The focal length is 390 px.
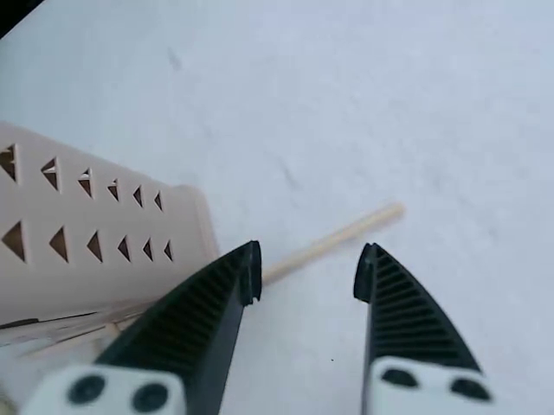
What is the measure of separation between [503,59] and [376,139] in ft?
0.249

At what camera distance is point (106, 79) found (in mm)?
290

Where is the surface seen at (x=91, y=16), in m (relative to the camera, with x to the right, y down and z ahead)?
(-0.151, -0.149, 0.305)

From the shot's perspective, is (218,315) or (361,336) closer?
(218,315)

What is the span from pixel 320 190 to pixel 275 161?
34mm

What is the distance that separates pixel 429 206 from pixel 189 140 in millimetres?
156

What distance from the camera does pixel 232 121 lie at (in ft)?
0.825

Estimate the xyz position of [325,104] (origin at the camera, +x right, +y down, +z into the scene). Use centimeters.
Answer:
(2.5, -6.2, 23.3)

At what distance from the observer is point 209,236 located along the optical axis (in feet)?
0.796

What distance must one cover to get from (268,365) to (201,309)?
0.133 m

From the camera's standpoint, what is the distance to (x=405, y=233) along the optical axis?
20.8 centimetres

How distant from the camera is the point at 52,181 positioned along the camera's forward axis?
0.141 metres

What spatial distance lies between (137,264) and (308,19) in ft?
0.592

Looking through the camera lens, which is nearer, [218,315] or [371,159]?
[218,315]

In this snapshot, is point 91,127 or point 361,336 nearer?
point 361,336

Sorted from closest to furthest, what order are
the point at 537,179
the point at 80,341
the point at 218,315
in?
the point at 218,315 → the point at 537,179 → the point at 80,341

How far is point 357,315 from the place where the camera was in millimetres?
209

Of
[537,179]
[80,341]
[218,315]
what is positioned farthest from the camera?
[80,341]

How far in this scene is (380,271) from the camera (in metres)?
0.118

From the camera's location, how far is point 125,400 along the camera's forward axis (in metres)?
0.069

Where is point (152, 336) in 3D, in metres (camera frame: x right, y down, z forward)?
(-0.030, 0.030, 0.090)

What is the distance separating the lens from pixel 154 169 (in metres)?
0.264
